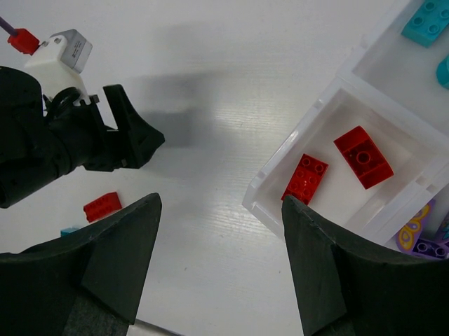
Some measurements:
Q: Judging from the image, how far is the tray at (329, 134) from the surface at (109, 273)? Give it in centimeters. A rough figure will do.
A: 30
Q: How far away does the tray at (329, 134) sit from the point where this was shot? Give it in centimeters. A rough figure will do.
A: 33
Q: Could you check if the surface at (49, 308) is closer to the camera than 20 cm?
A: Yes.
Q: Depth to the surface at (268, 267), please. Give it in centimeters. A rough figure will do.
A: 37
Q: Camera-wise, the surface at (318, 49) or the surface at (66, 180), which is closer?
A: surface at (318, 49)
